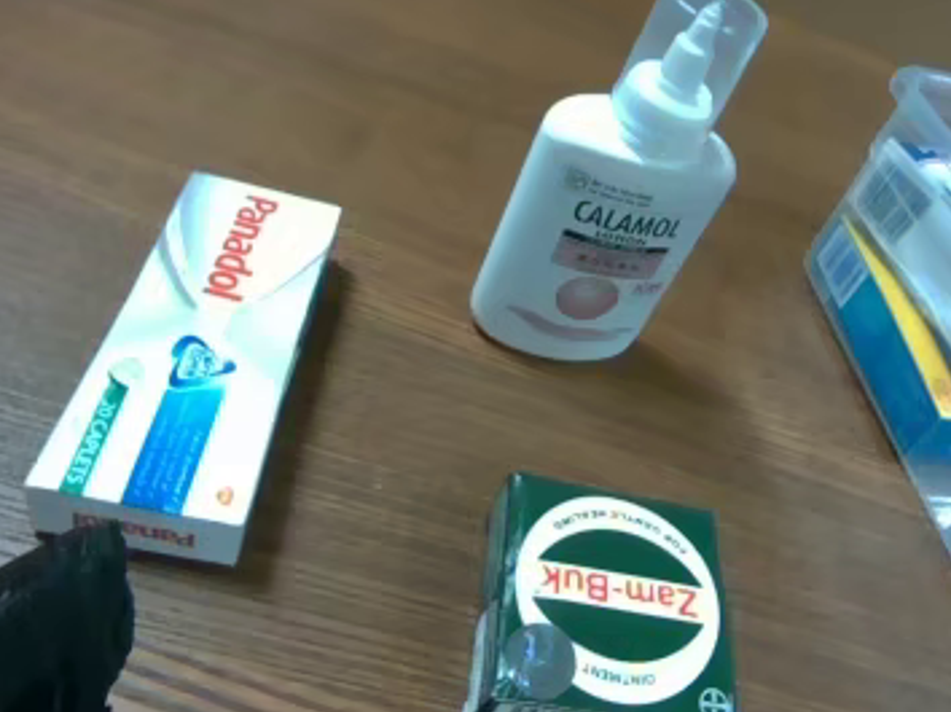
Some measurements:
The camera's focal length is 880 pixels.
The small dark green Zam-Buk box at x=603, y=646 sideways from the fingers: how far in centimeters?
right 1.3 cm
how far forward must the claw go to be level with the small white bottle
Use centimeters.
16.6 cm
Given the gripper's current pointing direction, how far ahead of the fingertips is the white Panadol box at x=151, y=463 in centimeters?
9.9 cm
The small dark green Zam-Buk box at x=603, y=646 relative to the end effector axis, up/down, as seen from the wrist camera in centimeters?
down 10.9 cm
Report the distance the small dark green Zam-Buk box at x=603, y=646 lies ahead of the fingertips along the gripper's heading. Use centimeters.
8.2 cm
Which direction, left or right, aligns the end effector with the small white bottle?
right
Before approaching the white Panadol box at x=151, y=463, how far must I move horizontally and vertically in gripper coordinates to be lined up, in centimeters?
left 9.9 cm; down 6.6 cm
